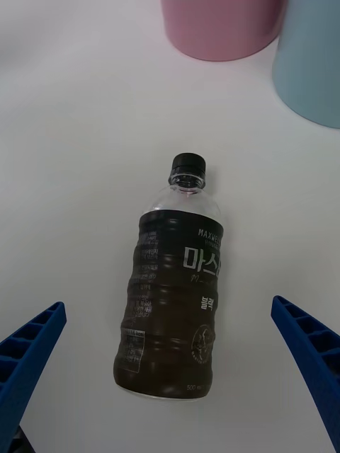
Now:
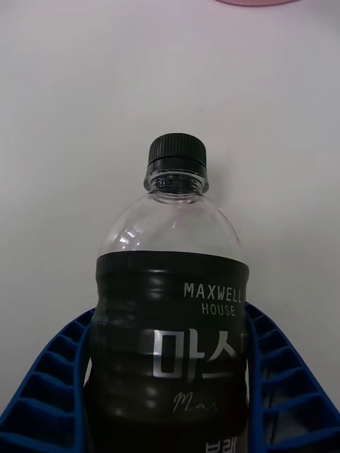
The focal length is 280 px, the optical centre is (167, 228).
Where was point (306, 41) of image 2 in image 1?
[249, 86]
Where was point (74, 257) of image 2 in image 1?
[100, 230]
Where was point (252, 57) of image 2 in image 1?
[214, 97]
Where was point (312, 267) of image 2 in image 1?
[248, 229]
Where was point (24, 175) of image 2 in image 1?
[62, 178]
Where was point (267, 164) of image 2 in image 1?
[222, 167]
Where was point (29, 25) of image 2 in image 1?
[56, 71]
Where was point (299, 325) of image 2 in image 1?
[240, 262]
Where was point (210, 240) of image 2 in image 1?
[182, 207]
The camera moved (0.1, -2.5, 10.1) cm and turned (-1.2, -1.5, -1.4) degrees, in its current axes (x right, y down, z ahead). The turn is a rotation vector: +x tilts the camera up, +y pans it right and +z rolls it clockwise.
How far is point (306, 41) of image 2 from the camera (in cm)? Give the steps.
In image 1: (249, 86)
Lens distortion: too large to triangulate
Depth by eye: about 20.6 cm
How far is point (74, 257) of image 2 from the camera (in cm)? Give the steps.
In image 1: (100, 230)
Lens distortion: small
Without the rotation = (100, 230) rotated by (1.2, 1.5, 1.4) degrees = (108, 223)
Shift in x = 108 - 74 = 34 px
Pixels from centre = 108 - 167 = -59 px
Depth = (focal length * move right - pixels from centre * move ahead) / shift = (280 * 0.1 - (-59) * 10.1) / 34 = (28 - (-595.9)) / 34 = 623.9 / 34 = 18.3 cm
